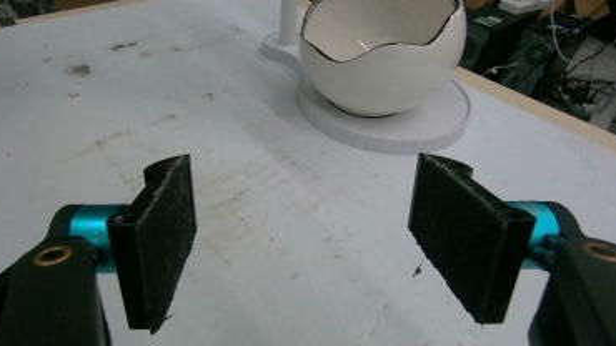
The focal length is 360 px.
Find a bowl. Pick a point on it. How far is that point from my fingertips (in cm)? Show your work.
Where the fingertips would meet: at (303, 220), depth ≈ 11.2 cm
Bowl: at (377, 79), depth ≈ 27.1 cm
Forward = object depth - fingertip depth = 27.1 - 11.2 = 15.9 cm
Right of the fingertips ≈ 6.8 cm
Down from the fingertips ≈ -9.7 cm
Distance = √(forward² + right² + down²) = √(15.9² + 6.8² + (-9.7)²) = 19.8 cm
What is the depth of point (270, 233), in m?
0.245
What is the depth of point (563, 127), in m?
0.354
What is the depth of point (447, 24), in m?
0.250
